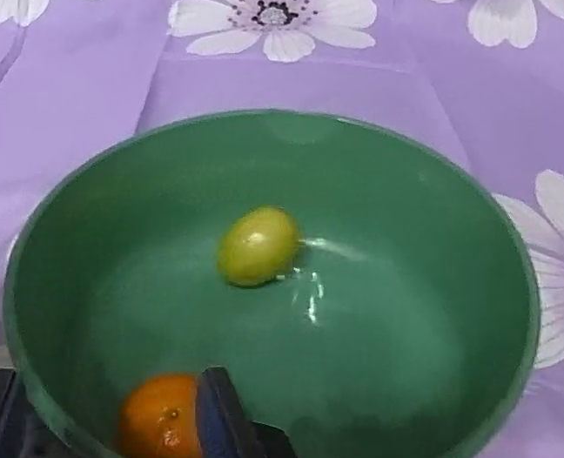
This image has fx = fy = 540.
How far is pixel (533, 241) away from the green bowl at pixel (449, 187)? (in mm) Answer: 134 mm
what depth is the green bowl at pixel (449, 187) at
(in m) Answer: 0.246 m
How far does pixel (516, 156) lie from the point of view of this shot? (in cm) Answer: 42.3 cm
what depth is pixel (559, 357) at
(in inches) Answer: 10.6 in
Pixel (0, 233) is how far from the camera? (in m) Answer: 0.278 m
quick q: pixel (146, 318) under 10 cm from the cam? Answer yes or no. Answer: no
